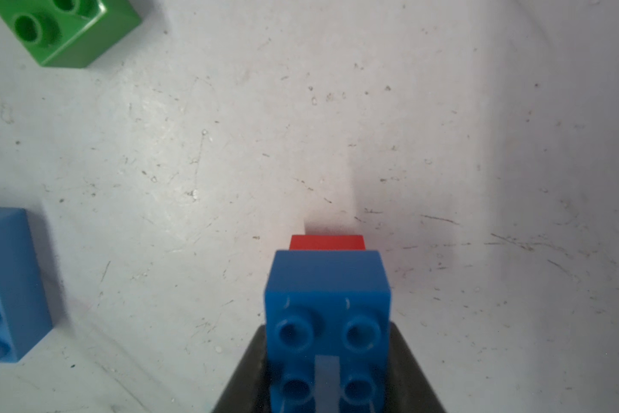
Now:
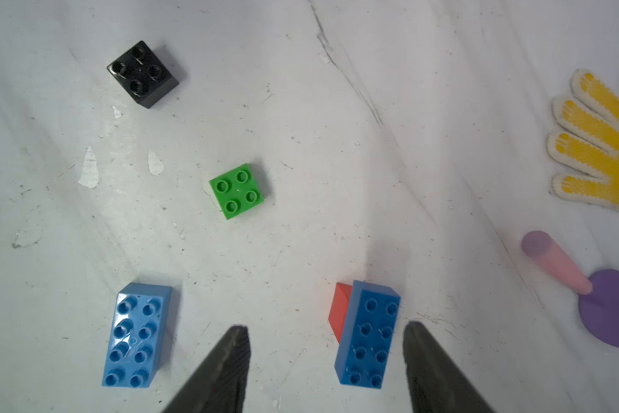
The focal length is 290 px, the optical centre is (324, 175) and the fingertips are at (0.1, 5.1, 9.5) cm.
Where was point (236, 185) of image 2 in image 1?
out of view
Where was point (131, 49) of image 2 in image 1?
out of view
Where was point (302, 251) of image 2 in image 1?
[245, 130]
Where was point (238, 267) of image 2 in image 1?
[129, 168]
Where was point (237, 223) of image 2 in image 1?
[102, 81]
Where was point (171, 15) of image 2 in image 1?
out of view
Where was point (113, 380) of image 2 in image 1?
out of view
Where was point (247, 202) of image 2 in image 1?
[63, 14]
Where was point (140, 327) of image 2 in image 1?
out of view
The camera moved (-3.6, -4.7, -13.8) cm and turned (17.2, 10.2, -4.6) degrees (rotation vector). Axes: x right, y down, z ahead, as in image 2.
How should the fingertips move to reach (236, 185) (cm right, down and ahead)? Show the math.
Same point in image 1: out of view, so can't triangulate
Depth: about 22.7 cm
Right of the camera = (x - centre x) * depth / focal length = (236 - 324) * 22.7 / 290 = -6.9 cm
Down from the camera = (y - centre y) * depth / focal length = (185 - 175) * 22.7 / 290 = 0.8 cm
From the fingertips = (right, down, depth) - fingertips = (-6.9, 0.8, 22.7) - (0.1, 5.1, 9.5) = (-7.0, -4.3, 13.2) cm
Would the fingertips close on that exact spot? no
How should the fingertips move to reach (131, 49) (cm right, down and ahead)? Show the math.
Same point in image 1: out of view, so can't triangulate
Depth: about 20.8 cm
Right of the camera: about -13.8 cm
Down from the camera: about -8.4 cm
From the fingertips = (right, down, depth) - fingertips = (-13.8, -8.4, 20.8) - (0.1, 5.1, 9.5) = (-13.9, -13.5, 11.3) cm
Would the fingertips close on that exact spot? no
